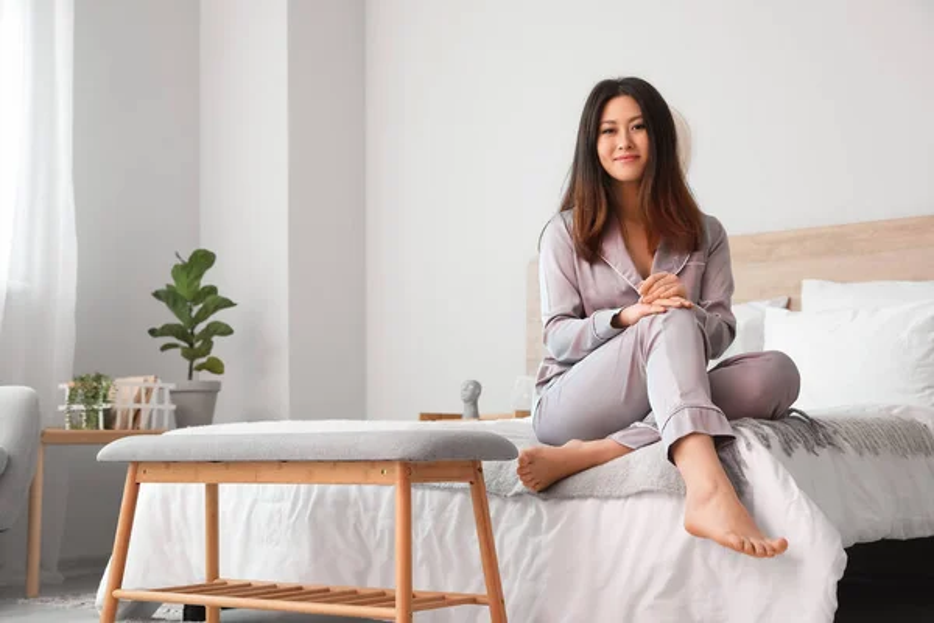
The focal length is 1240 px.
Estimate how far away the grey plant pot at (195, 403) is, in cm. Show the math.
Opposite edges: (170, 391), (220, 391)
Actual size ≈ 17.7 cm
Size in pixels = 220 - 170 = 50 px
Distance from the camera = focal length · actual size / size in pixels = 1240 · 17.7 / 50 = 439.0 cm
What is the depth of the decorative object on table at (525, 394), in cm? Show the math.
Opposite edges: (526, 375), (521, 417)
Actual size ≈ 14.1 cm
Size in pixels = √((526 - 521)² + (417 - 375)²) = 42 px
Distance from the camera = focal length · actual size / size in pixels = 1240 · 14.1 / 42 = 416.3 cm
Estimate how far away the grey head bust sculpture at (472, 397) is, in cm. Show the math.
Opposite edges: (472, 379), (468, 420)
Actual size ≈ 13.3 cm
Size in pixels = √((472 - 468)² + (420 - 379)²) = 41 px
Distance from the camera = focal length · actual size / size in pixels = 1240 · 13.3 / 41 = 402.2 cm
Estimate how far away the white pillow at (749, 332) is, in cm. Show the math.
Opposite edges: (709, 368), (789, 298)
Actual size ≈ 30.6 cm
Size in pixels = √((789 - 709)² + (368 - 298)²) = 106 px
Distance from the camera = focal length · actual size / size in pixels = 1240 · 30.6 / 106 = 358.0 cm
